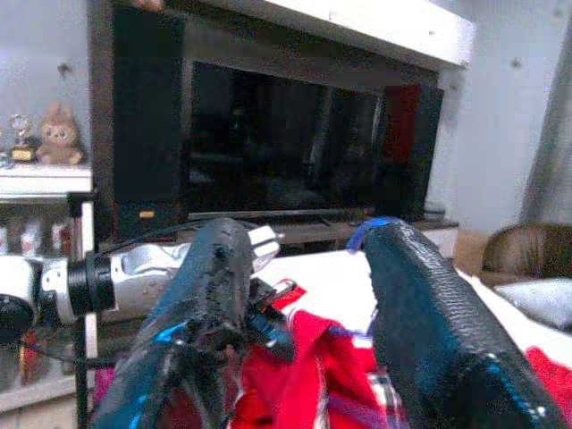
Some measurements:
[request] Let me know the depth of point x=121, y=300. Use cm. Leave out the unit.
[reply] 35.6
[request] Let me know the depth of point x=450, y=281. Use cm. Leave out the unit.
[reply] 6.7
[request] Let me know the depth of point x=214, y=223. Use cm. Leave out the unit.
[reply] 9.4
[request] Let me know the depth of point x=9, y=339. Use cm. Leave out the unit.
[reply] 31.8
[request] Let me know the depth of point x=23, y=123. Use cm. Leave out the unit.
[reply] 116.9
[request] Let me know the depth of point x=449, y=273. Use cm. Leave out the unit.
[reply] 7.0
